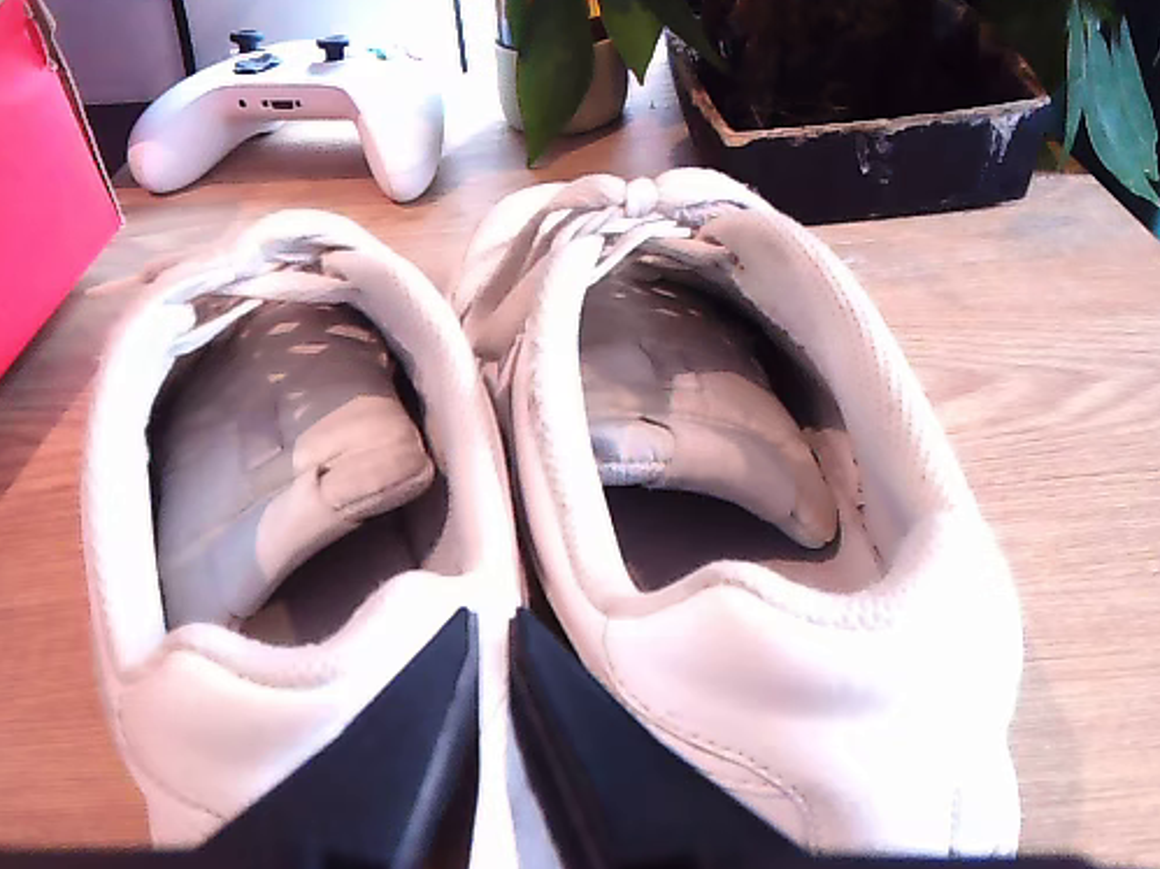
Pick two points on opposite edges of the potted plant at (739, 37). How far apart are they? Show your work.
Real span: about 24.0 cm
Opposite edges: (514, 37), (1128, 37)
Span in pixels = 1128 - 514 = 614 px
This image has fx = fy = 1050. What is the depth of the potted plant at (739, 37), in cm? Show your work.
Depth = focal length * real span / span in pixels = 1050 * 24.0 / 614 = 41.0 cm
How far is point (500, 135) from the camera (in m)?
0.523
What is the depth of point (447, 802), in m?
0.098
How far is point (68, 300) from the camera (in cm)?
43.7
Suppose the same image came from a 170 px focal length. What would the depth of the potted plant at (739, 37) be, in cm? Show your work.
Depth = focal length * real span / span in pixels = 170 * 24.0 / 614 = 6.6 cm
